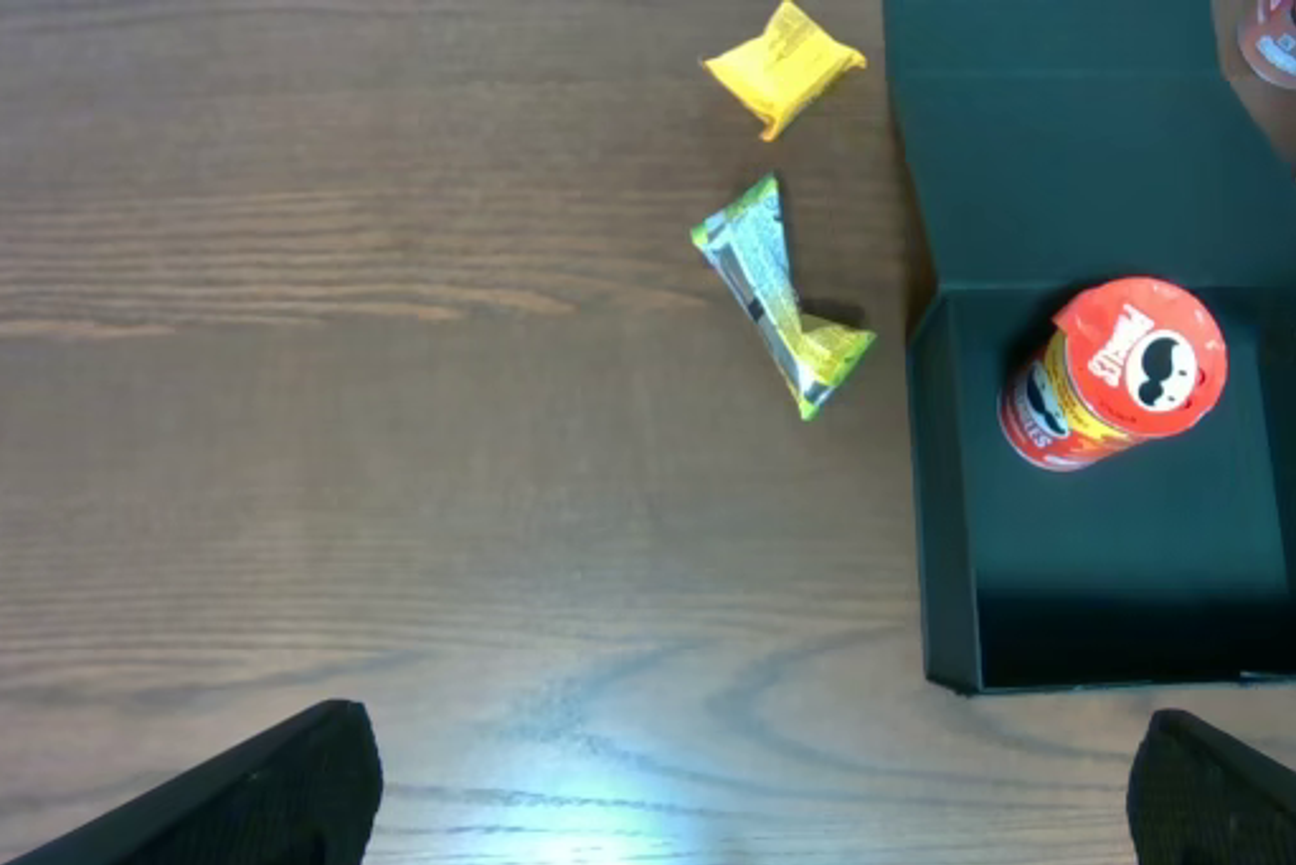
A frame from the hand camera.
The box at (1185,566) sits 0.434 m from the camera.
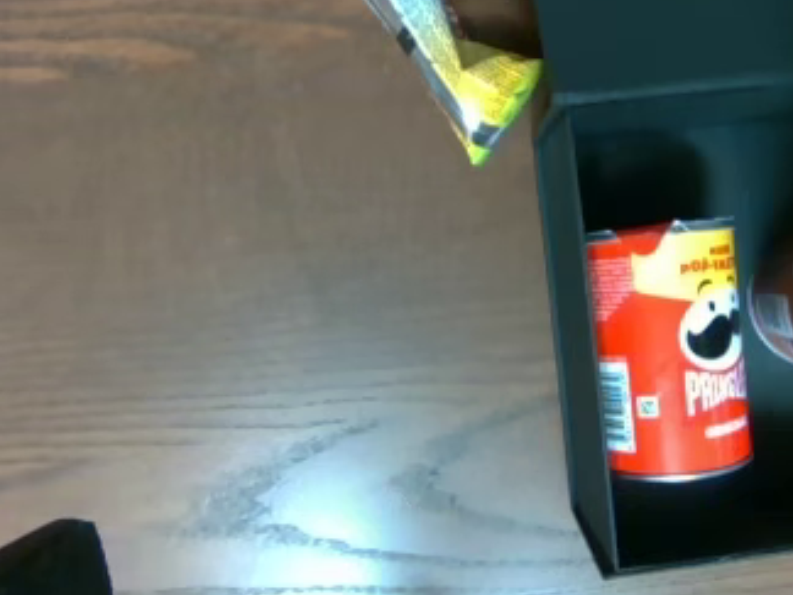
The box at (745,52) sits 0.295 m from the camera.
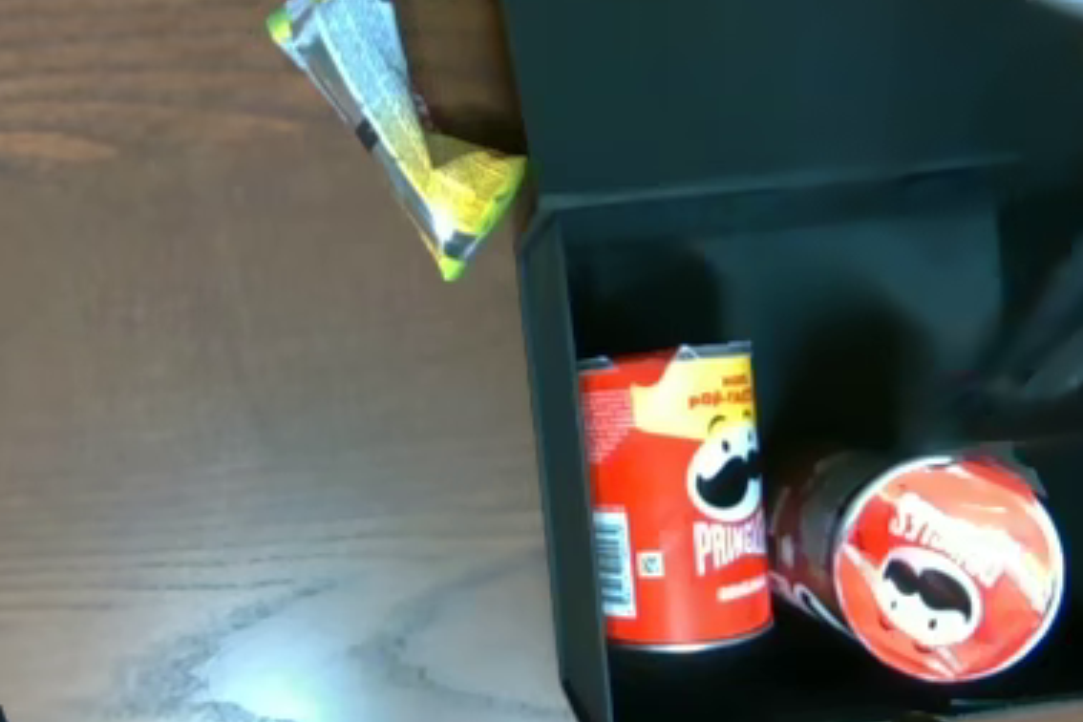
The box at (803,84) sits 0.295 m from the camera.
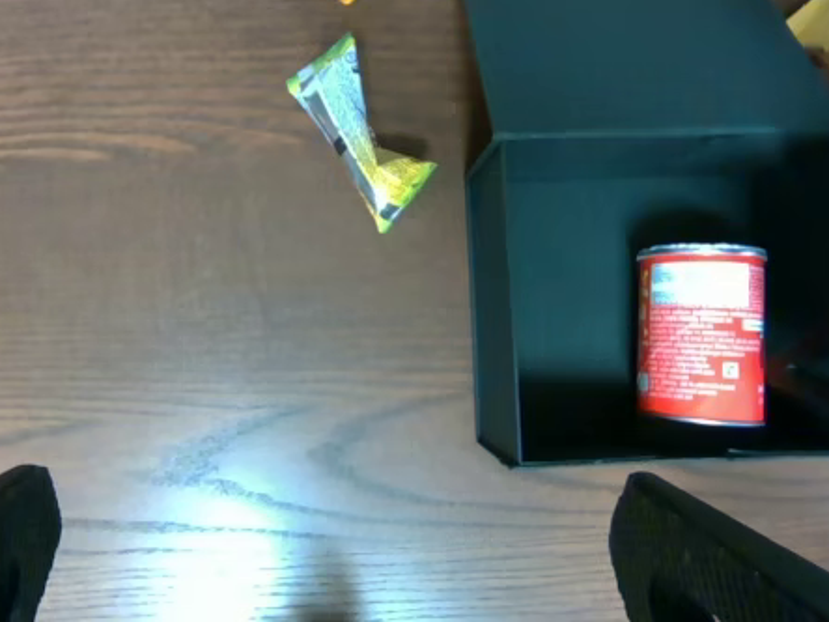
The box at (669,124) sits 0.334 m from the camera.
